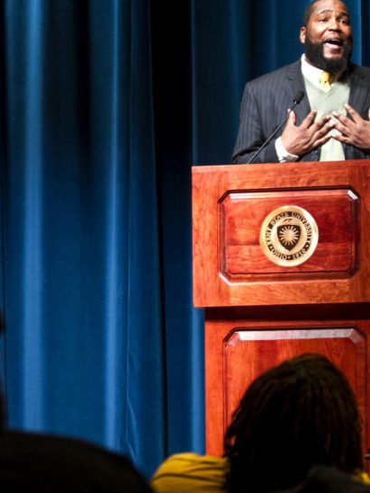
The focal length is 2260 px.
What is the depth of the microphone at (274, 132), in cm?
759.0
